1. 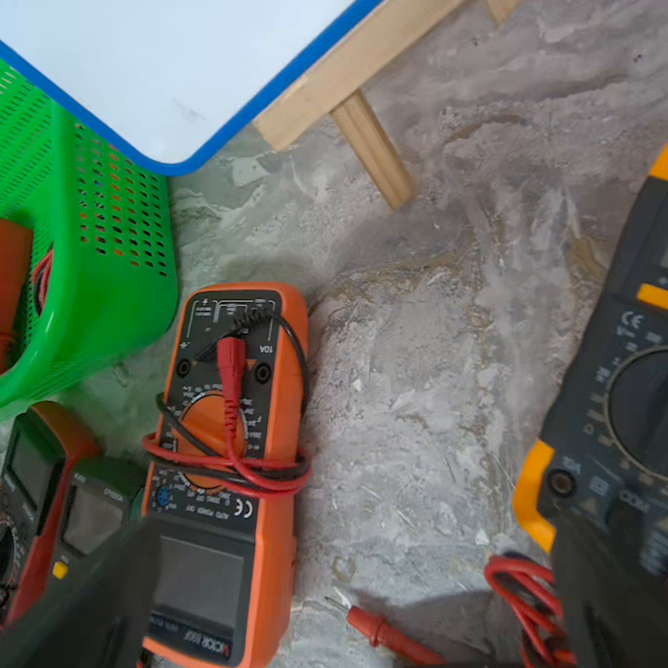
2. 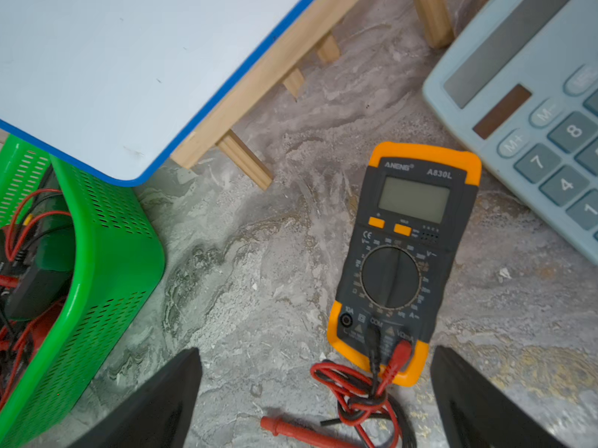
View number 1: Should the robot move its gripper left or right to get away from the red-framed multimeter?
Right

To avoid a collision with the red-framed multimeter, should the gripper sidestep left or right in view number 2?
Left

